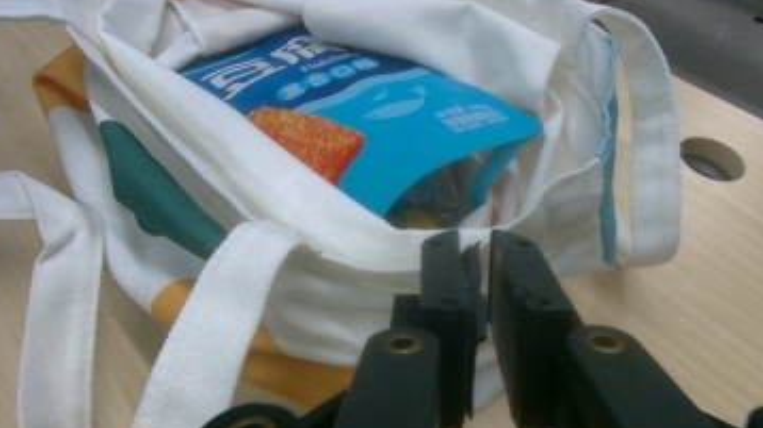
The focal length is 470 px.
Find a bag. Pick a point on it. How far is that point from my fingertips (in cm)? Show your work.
Where the fingertips would meet: at (468, 263), depth: about 11.2 cm
Bag: at (199, 205), depth: about 17.8 cm
Forward = object depth - fingertip depth = 17.8 - 11.2 = 6.6 cm
Right of the fingertips: about -9.9 cm
Down from the fingertips: about -1.8 cm
Straight-line distance = sqrt(forward^2 + right^2 + down^2) = sqrt(6.6^2 + (-9.9)^2 + (-1.8)^2) = 12.0 cm
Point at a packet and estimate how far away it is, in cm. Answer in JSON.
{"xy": [408, 137], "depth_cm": 19.8}
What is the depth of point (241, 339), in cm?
12.6
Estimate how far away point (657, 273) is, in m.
0.28
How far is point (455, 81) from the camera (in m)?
0.25
